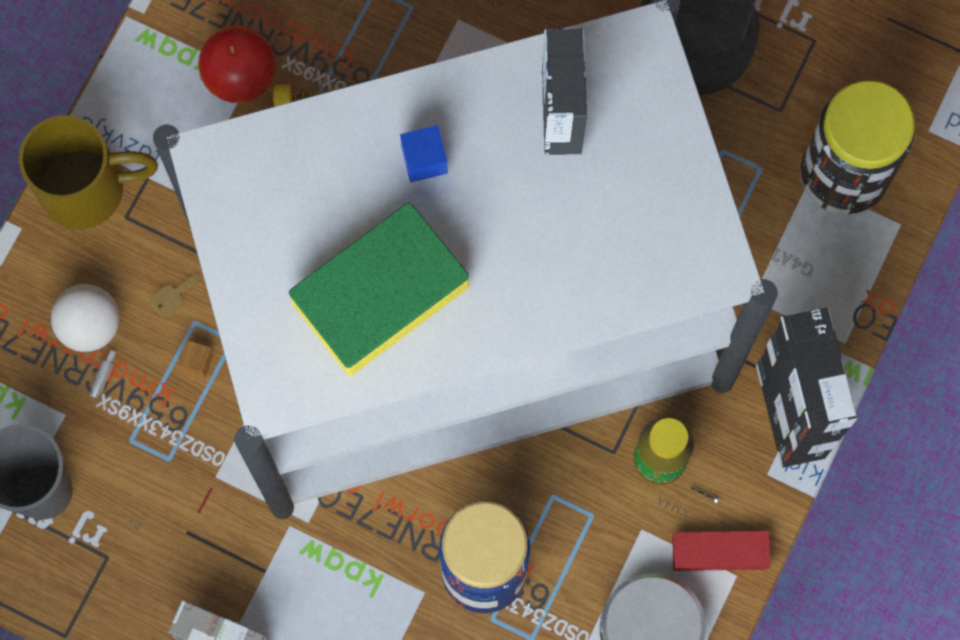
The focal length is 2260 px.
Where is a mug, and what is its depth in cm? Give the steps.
Position in the image: (77, 171)
Opposite edges: (39, 123), (118, 204)
Size in the image = √((118 − 39)² + (204 − 123)²) = 113 px
Real size ≈ 10.1 cm
Depth = focal length × real size ÷ size in the image = 2260 × 10.1 ÷ 113 = 202.0 cm
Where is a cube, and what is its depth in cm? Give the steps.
Position in the image: (424, 153)
Opposite edges: (418, 130), (429, 177)
Size in the image = √((429 − 418)² + (177 − 130)²) = 48 px
Real size ≈ 3.5 cm
Depth = focal length × real size ÷ size in the image = 2260 × 3.5 ÷ 48 = 164.8 cm
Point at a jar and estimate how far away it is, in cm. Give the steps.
Position in the image: (857, 147)
Opposite edges: (816, 127), (899, 168)
Size in the image = √((899 − 816)² + (168 − 127)²) = 93 px
Real size ≈ 7.4 cm
Depth = focal length × real size ÷ size in the image = 2260 × 7.4 ÷ 93 = 179.8 cm
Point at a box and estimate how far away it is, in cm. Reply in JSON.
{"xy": [805, 387], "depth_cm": 174.3}
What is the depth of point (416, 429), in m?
1.749
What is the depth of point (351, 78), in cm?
198.3
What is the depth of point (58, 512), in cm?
187.5
